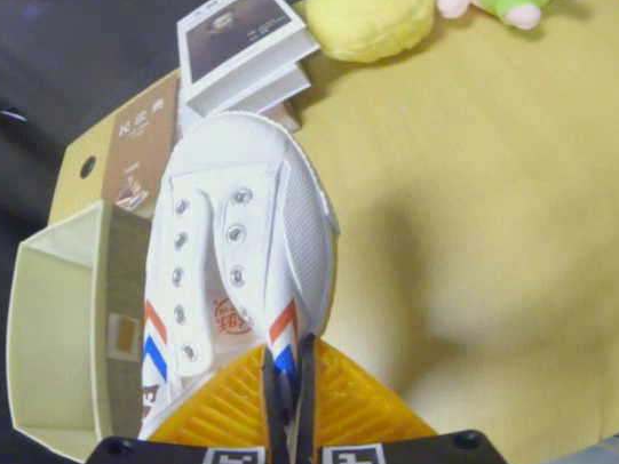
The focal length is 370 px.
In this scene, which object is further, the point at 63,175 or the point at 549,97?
the point at 63,175

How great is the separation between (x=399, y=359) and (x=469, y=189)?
189 mm

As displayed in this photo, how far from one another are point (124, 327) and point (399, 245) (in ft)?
0.830

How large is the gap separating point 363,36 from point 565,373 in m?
0.436

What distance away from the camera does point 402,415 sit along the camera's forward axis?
9.3 cm

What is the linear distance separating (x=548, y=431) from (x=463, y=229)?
0.228 m

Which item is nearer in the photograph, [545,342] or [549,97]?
[545,342]

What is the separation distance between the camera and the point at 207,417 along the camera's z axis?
0.093m

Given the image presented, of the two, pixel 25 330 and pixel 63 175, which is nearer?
pixel 25 330

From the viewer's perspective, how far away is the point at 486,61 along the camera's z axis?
35.8 cm

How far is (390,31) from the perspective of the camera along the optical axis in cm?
35.8

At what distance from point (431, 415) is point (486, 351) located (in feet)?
0.253

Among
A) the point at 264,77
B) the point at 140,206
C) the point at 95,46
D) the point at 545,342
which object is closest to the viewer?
the point at 545,342

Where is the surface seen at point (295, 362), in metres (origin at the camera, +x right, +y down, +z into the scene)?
(-0.004, 0.054, 0.127)

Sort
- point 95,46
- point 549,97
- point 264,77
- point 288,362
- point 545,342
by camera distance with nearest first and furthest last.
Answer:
point 288,362
point 545,342
point 549,97
point 264,77
point 95,46

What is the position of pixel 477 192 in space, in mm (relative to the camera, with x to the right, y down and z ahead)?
(158, -40, 326)

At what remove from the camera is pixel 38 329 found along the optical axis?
1.116ft

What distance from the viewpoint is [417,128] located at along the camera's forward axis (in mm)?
377

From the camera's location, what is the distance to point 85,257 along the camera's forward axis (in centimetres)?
41.0

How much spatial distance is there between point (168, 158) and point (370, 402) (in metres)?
0.462

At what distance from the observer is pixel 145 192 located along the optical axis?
473 mm

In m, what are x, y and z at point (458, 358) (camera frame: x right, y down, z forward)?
(0.125, 0.124, 0.283)

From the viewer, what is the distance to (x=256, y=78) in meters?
0.391
